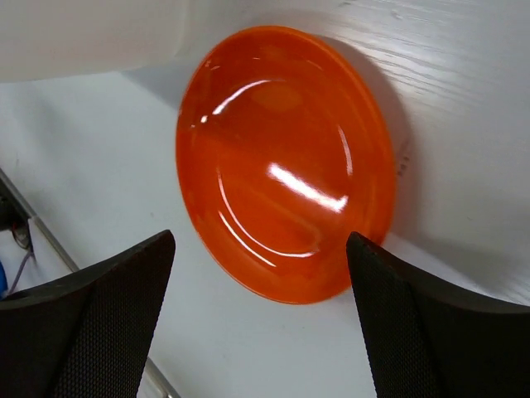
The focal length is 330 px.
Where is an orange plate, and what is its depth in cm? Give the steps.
Pixel: (286, 159)
Edge pixels: (240, 31), (329, 296)
Span in the image = √((329 - 240)² + (296 - 31)²) = 280 px
Actual span ≈ 14.5 cm
Depth = focal length · actual span / span in the image = 330 · 14.5 / 280 = 17.1 cm
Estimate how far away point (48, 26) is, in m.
0.140
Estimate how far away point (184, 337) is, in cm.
31.3
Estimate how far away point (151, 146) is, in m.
0.273
